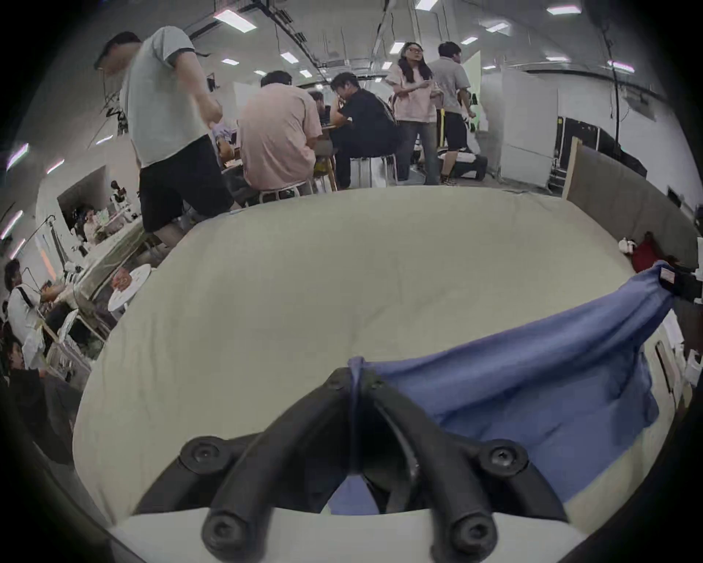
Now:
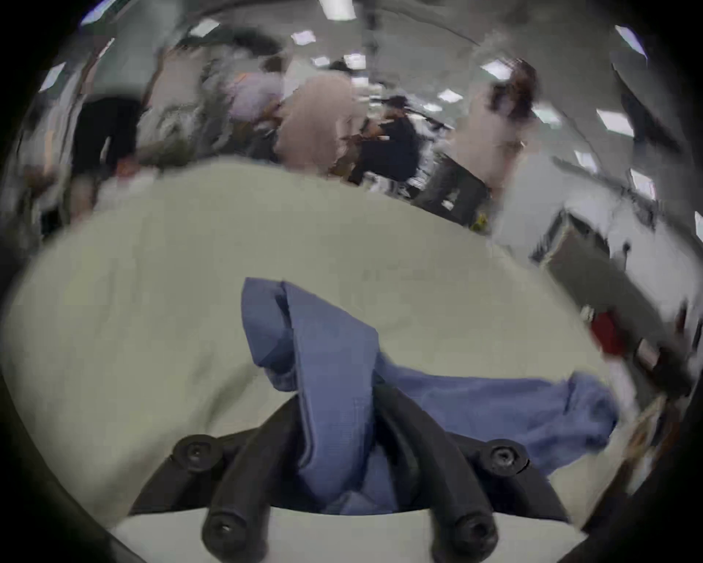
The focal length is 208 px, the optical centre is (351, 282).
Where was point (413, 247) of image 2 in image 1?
[407, 253]
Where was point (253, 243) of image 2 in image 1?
[238, 329]
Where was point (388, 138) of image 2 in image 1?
[351, 119]
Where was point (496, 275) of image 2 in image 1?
[514, 242]
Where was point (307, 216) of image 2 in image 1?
[286, 265]
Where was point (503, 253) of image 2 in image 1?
[517, 200]
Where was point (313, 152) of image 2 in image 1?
[284, 171]
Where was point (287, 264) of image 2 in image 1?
[271, 345]
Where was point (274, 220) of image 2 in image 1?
[254, 286]
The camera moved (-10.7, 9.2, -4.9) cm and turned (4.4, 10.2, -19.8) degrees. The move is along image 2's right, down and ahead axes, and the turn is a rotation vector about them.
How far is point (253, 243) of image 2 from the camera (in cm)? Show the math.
In image 1: (238, 329)
Lens distortion: too large to triangulate
Estimated depth ≈ 33.9 cm
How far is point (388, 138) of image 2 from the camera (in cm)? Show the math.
In image 1: (351, 119)
Lens distortion: too large to triangulate
Estimated depth ≈ 150.7 cm
